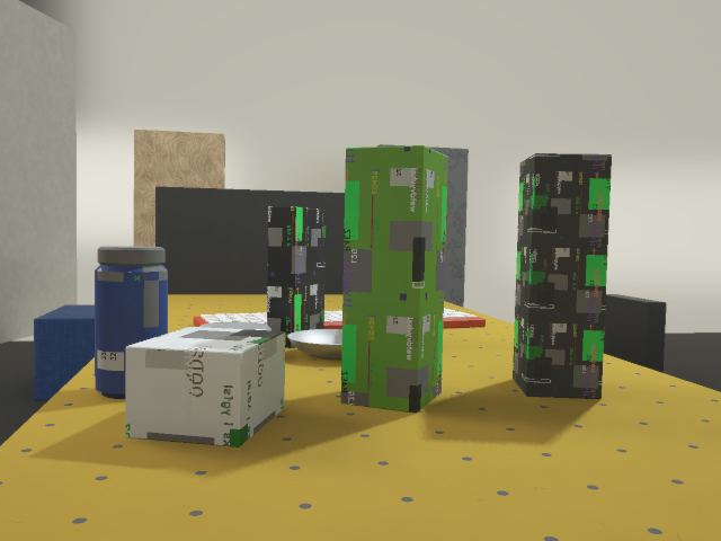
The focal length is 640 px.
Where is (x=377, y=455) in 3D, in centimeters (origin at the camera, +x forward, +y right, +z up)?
(41.9, 1.1, -12.0)

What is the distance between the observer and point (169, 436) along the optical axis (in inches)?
17.24

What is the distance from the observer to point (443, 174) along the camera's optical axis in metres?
0.563

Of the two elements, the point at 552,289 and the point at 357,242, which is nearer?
the point at 357,242

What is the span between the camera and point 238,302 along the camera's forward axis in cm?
129.4

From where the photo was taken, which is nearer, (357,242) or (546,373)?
(357,242)

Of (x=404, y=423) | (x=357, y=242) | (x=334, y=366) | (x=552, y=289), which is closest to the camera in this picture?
(x=404, y=423)

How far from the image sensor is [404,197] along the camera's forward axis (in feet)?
1.689

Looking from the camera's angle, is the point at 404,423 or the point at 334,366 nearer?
the point at 404,423

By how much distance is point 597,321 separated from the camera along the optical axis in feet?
1.882

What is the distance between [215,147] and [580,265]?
201.4 centimetres

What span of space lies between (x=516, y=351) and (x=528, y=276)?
0.090 m

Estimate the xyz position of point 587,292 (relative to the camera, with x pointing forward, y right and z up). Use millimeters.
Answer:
(573, 202, -20)

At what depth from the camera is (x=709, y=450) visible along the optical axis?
444 mm

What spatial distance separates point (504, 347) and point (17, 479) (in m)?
0.604

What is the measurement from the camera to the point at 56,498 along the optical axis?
1.125 feet

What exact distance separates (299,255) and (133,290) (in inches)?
11.38

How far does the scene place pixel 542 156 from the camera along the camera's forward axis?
0.569m

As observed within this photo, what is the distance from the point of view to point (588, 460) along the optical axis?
16.48 inches

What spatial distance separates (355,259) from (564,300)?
0.194 metres

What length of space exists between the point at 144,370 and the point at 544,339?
0.342 meters

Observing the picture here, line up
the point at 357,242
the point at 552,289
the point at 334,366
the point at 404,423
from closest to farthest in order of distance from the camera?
the point at 404,423
the point at 357,242
the point at 552,289
the point at 334,366

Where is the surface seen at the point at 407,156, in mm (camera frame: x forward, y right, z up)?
(512, 37, 91)
